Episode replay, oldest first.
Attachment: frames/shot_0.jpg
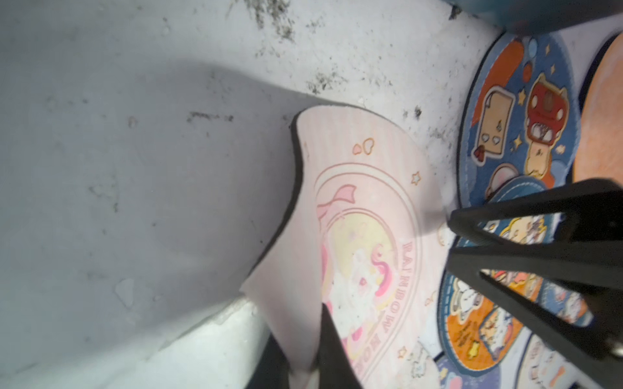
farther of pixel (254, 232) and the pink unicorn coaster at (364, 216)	the pink unicorn coaster at (364, 216)
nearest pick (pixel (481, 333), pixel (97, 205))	pixel (97, 205)
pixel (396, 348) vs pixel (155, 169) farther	pixel (396, 348)
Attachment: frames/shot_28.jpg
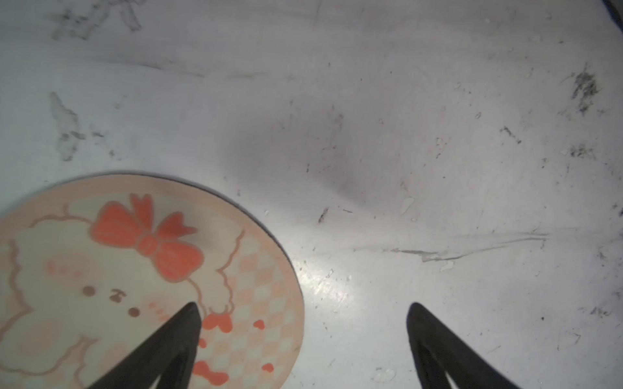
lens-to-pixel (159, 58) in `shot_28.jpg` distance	0.10 m
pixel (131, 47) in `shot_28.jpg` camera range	0.10 m
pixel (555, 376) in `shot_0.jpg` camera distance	0.31 m
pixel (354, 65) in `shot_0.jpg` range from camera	0.11 m
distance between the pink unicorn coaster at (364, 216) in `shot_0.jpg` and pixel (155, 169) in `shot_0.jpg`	0.10 m
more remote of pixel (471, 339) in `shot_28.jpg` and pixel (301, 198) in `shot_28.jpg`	pixel (471, 339) in `shot_28.jpg`
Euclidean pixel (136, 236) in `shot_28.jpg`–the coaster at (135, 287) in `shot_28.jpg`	0.03 m
